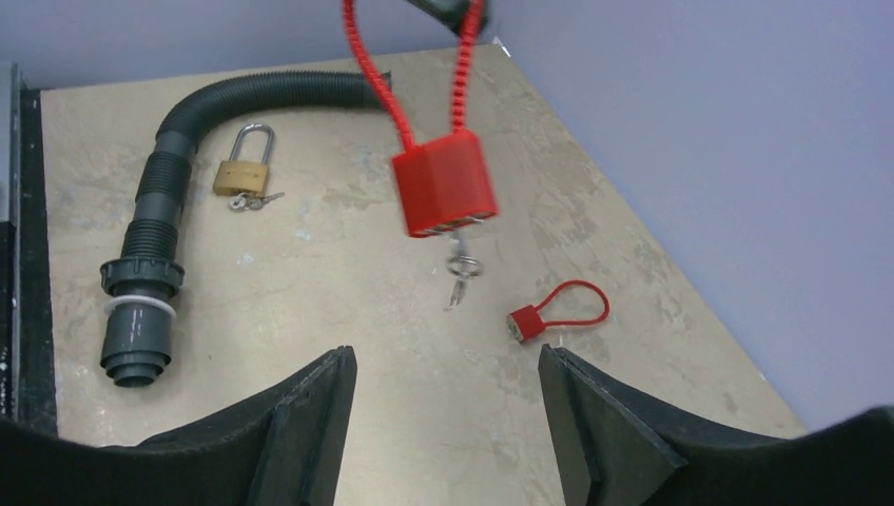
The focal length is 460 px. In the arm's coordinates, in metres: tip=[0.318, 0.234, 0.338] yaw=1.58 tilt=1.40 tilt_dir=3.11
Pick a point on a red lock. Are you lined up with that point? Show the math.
Red lock: pixel (442, 178)
Going straight down, the gripper lands at: (385, 482)
Gap right in the picture ~ -0.006 m (measured in the arm's xy plane; from this camera angle, the point appears right of the landing spot)
Gap up in the picture ~ 0.052 m
Picture right, in the arm's axes = (cos(yaw), sin(yaw)) = (cos(1.58), sin(1.58)) = (-0.009, 1.000)
Picture up, in the arm's axes = (-sin(yaw), cos(yaw)) = (-1.000, -0.009)
Move = gap right * picture right + gap up * picture up = -0.006 * (-0.009, 1.000) + 0.052 * (-1.000, -0.009) = (-0.052, -0.006) m
Goal = tip + move = (0.318, 0.234) + (-0.052, -0.006) = (0.266, 0.228) m
Length of the move = sqrt((-0.052)**2 + (-0.006)**2) = 0.052 m
Lined up (within 0.02 m)? 0.052 >= 0.02, so no
